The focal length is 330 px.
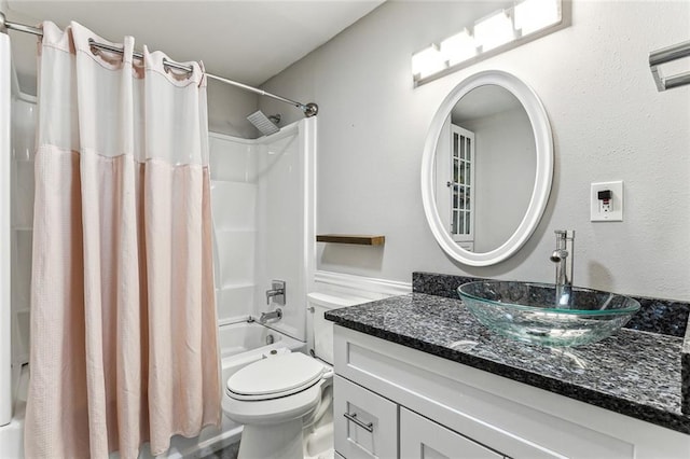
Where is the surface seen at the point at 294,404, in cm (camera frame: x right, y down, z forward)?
(-21, 74, 139)

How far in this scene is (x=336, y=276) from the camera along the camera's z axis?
1952 mm

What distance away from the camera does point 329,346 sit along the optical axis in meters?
1.82

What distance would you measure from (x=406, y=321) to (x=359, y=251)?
2.65 feet

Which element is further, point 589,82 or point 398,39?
point 398,39

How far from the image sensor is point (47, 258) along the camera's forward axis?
1.25 metres

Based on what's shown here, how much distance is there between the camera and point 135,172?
146cm

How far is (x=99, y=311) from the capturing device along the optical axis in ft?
4.29

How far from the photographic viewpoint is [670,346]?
2.70 ft

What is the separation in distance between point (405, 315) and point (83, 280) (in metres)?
1.30

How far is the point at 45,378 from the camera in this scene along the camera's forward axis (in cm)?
124

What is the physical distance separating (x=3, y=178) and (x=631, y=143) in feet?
6.89

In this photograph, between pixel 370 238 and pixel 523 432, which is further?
pixel 370 238

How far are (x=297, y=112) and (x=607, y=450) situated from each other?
2235 mm

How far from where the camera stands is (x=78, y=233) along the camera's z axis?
4.44 feet

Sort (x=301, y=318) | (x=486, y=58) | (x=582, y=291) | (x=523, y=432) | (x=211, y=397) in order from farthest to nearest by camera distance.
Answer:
(x=301, y=318), (x=211, y=397), (x=486, y=58), (x=582, y=291), (x=523, y=432)

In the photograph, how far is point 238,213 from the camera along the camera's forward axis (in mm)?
2645

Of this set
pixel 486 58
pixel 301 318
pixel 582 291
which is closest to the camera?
pixel 582 291

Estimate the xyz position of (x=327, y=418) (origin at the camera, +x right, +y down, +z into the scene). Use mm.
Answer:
(-100, 1059, 1849)

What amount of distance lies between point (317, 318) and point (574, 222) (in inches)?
52.1

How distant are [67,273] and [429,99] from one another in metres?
1.68

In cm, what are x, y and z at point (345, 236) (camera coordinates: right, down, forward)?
(0, 4, 180)

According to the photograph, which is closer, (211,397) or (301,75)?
(211,397)
